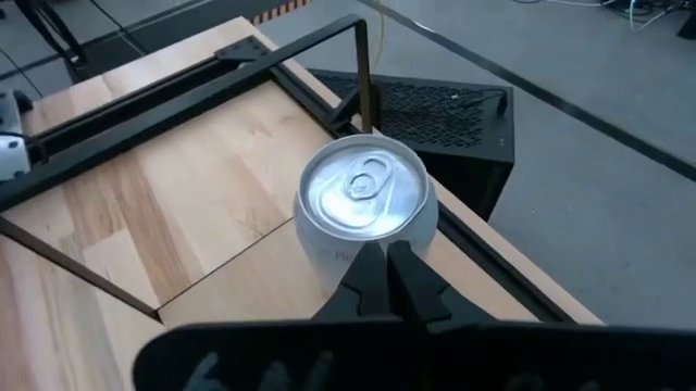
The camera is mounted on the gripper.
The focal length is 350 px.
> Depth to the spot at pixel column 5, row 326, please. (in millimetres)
297 millimetres
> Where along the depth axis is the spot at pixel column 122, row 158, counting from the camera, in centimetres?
40.5 centimetres
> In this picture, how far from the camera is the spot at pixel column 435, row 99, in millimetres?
819 millimetres
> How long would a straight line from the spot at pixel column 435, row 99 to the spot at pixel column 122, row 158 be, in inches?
25.4 inches
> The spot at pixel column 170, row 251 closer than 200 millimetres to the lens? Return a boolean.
false
